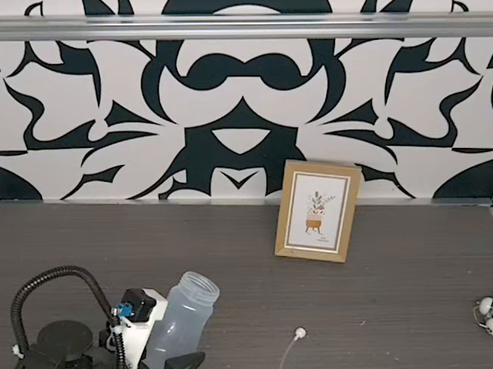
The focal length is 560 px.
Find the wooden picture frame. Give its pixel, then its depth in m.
(319, 200), 1.091 m
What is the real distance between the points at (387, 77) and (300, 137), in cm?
20.3
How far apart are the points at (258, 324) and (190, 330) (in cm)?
34.4
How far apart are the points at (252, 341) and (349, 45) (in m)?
0.558
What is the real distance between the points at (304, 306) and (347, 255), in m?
0.139
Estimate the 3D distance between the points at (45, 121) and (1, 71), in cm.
12.2
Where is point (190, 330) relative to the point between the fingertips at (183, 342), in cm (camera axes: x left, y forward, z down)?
-1.1, -4.8, -2.3
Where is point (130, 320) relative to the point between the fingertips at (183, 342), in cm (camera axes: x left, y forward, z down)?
5.2, -11.9, -4.2
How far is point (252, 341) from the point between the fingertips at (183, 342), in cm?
28.9
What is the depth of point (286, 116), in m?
1.113
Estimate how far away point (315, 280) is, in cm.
109.3
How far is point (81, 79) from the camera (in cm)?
103.6
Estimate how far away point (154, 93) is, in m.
1.069
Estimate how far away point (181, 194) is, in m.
1.255
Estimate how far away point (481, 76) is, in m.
1.046
